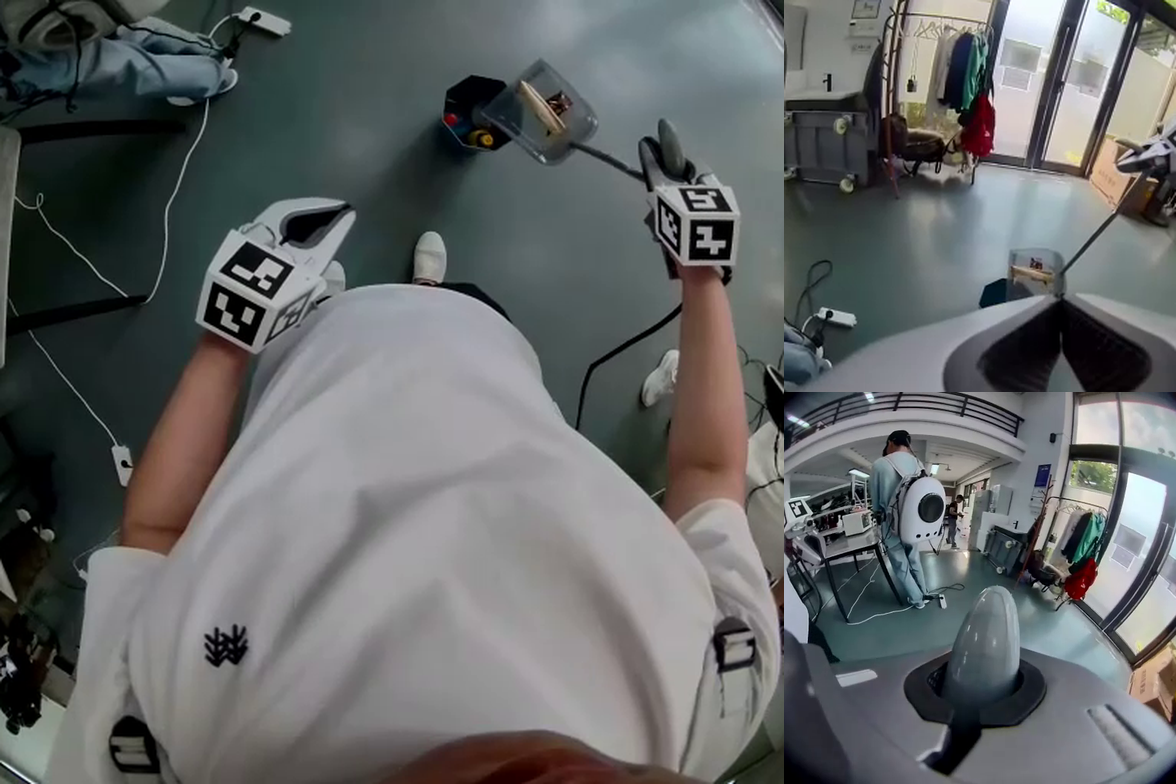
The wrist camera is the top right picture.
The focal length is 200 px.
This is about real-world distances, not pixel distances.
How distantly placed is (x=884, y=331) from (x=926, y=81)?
221.5cm

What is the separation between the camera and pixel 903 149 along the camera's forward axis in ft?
7.092

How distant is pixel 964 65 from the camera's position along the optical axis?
1.599 metres

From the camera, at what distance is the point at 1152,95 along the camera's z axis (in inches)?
76.94

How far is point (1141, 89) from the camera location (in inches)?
76.68

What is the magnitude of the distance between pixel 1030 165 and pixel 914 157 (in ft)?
4.646

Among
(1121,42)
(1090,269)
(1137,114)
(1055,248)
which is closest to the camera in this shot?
(1090,269)

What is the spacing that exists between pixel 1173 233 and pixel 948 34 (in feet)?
10.417

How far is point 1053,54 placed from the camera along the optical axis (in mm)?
1935

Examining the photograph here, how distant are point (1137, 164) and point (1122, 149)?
217.4cm

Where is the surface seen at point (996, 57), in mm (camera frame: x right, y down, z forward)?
(95, -1528, 2047)

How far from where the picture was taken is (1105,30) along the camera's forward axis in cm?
170.1

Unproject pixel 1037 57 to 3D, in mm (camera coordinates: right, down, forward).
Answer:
(542, -1578, 1991)

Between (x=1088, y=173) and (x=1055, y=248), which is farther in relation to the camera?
(x=1088, y=173)

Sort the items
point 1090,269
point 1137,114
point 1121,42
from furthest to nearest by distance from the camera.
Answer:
point 1137,114
point 1121,42
point 1090,269

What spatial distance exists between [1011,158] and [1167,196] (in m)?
2.209

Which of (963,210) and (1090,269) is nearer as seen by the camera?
(1090,269)

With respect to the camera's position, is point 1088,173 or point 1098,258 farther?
point 1088,173

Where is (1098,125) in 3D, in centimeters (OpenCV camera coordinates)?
(147.5, -96.0, 225.0)

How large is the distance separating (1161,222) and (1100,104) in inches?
67.62

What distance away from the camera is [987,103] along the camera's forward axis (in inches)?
76.94

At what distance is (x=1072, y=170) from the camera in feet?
8.631

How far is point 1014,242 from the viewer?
1468mm
